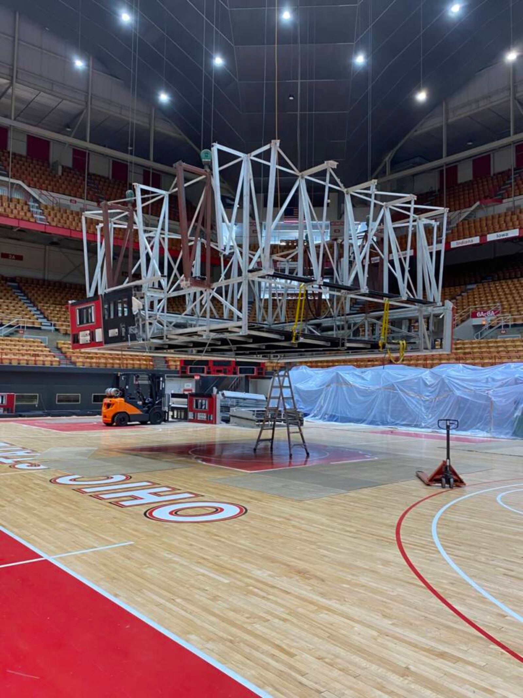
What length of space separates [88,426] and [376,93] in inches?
768

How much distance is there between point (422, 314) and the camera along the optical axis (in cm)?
1169

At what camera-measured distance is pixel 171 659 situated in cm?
308

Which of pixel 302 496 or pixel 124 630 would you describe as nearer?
pixel 124 630

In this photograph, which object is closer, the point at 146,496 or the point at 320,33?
the point at 146,496

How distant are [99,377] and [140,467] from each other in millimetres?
16817

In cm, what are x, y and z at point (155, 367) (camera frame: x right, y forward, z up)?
(-574, 2933, -103)

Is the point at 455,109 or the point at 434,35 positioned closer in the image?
the point at 434,35

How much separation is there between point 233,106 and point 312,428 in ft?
51.9

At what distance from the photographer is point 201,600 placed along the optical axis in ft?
13.0

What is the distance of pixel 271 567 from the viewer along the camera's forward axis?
4.79 m

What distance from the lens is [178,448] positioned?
14.0m

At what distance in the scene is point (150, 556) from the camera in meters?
5.00

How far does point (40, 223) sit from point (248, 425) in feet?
54.8

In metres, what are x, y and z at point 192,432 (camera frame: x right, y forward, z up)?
(-2.42, 18.84, -2.92)

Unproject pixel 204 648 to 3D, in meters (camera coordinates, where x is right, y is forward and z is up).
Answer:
(-0.34, 3.22, -1.78)

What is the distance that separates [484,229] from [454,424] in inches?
569

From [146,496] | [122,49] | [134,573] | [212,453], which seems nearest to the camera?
[134,573]

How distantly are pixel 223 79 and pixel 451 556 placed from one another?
23.8m

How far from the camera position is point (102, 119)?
106ft

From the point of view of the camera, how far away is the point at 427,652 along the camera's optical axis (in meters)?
3.25

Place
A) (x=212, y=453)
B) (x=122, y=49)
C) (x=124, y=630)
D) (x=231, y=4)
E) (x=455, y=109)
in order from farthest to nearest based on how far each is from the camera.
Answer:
(x=455, y=109) > (x=122, y=49) > (x=231, y=4) > (x=212, y=453) > (x=124, y=630)

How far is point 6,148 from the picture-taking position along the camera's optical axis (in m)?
32.2
